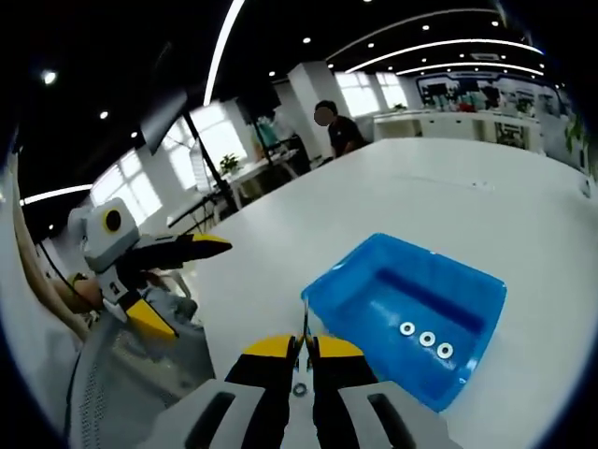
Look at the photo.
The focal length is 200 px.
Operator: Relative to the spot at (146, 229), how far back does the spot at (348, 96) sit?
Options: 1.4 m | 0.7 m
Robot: 0.7 m
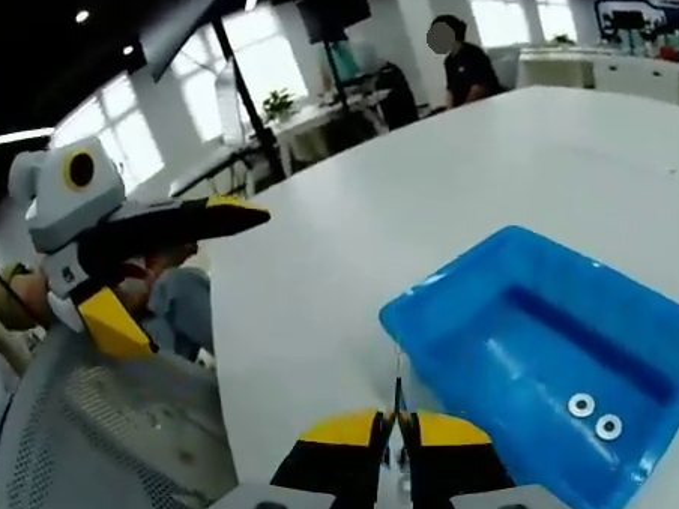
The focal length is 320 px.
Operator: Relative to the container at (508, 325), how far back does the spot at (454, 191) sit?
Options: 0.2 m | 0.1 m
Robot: 0.2 m
